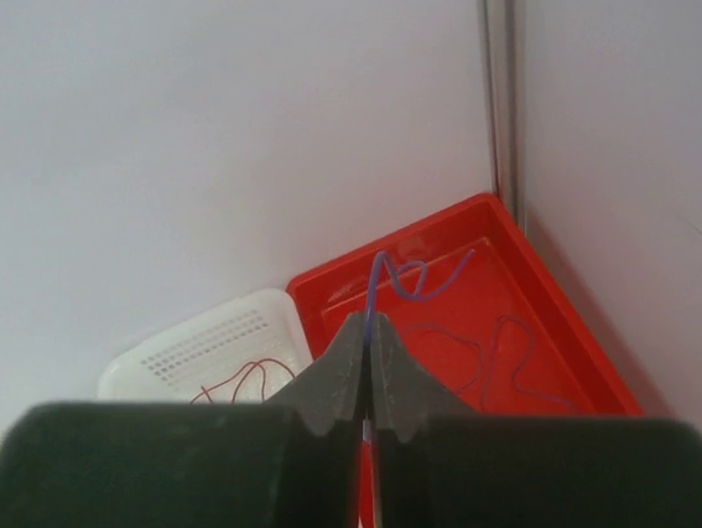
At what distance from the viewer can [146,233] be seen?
1.608 feet

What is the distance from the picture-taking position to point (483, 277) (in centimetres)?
62.5

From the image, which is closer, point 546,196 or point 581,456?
point 581,456

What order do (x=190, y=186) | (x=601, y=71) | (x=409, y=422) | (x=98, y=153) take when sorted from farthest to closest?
(x=190, y=186)
(x=98, y=153)
(x=601, y=71)
(x=409, y=422)

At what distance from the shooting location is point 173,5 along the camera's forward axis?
336mm

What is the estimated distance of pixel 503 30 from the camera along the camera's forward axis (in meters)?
0.410

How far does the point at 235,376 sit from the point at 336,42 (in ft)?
1.463

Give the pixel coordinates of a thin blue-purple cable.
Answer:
[399,278]

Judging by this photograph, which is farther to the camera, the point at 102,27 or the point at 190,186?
the point at 190,186

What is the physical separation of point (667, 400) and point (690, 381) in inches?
2.50

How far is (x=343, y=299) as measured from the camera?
664 mm

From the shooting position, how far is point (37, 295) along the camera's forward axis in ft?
1.680

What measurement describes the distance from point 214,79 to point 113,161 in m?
0.115

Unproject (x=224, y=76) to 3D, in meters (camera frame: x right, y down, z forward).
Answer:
(-0.100, -0.148, 0.387)

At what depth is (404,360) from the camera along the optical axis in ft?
0.341

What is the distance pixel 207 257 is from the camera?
542mm

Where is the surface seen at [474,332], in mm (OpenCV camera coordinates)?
(153, 85, 591)

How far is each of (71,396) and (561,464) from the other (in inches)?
30.93
